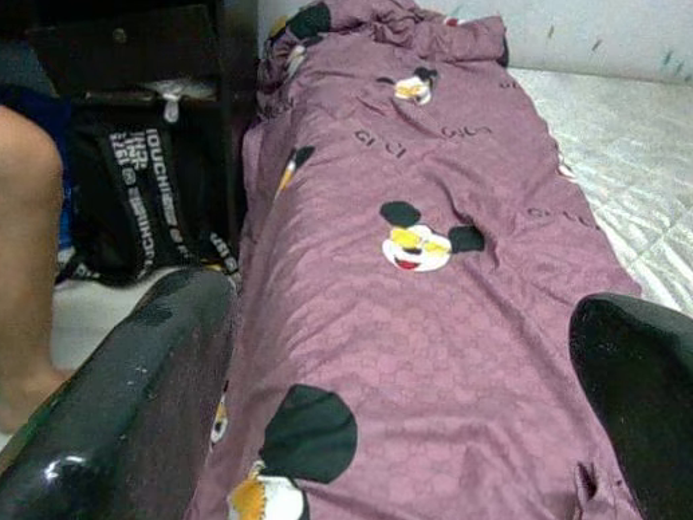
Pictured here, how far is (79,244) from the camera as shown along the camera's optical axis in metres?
1.130

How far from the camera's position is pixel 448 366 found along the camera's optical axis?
505mm

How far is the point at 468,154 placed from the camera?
821 mm

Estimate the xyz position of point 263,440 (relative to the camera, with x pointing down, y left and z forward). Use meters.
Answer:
(0.160, 0.073, 0.478)

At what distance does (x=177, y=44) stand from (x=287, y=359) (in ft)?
2.058

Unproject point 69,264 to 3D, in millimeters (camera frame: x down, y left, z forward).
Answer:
(10, 564, 1126)

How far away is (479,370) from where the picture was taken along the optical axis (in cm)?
50.4

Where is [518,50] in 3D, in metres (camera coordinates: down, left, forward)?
(-0.497, -0.406, 1.265)

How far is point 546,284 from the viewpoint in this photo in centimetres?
60.0

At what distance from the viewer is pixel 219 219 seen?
115.9cm

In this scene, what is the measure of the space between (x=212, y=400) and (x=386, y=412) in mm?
384

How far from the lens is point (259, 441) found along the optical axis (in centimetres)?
48.5

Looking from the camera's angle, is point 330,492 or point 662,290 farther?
point 662,290

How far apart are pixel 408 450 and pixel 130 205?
2.686ft

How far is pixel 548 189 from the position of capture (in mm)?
766

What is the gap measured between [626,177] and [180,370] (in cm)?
95.7

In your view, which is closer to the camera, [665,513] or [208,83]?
[665,513]

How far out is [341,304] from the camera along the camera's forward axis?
566 mm

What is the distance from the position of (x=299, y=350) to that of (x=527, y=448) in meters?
0.224

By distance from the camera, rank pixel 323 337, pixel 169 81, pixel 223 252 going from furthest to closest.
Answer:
pixel 223 252, pixel 169 81, pixel 323 337

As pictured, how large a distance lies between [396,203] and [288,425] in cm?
36.3

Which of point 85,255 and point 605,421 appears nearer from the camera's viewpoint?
point 605,421

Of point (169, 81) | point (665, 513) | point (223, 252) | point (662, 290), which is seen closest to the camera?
point (665, 513)
